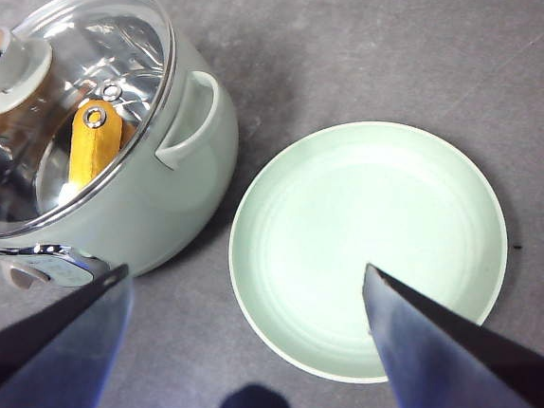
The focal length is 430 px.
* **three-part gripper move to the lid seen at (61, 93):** Left: 19 cm / up: 1 cm / forward: 34 cm.
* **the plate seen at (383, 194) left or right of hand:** Right.
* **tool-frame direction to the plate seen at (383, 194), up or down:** Down.
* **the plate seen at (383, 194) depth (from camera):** 34 cm.
